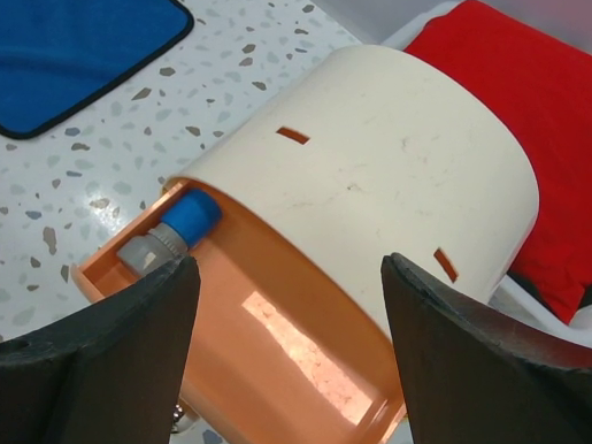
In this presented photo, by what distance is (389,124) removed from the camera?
0.27 metres

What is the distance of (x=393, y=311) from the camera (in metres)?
0.14

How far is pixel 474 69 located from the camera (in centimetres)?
42.0

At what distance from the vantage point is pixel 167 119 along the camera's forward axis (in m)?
0.53

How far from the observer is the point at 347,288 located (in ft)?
0.74

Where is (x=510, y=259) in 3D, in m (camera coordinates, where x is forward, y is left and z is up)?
(0.308, -0.146, -0.025)

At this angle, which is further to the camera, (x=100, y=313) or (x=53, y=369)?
(x=100, y=313)

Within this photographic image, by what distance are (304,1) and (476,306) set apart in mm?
635

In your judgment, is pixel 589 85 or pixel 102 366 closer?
pixel 102 366

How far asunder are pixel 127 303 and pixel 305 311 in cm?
19.8

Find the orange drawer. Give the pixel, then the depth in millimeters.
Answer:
[296,368], 276 millimeters

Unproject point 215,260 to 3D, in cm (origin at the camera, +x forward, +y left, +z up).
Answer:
(29.2, 5.2, -2.5)

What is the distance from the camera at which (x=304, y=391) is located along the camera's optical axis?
0.27m

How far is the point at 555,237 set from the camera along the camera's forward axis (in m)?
0.43

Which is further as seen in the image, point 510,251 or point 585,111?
point 585,111

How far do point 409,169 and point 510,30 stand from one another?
0.30 m

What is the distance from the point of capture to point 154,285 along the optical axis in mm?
114

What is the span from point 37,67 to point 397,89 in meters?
0.44
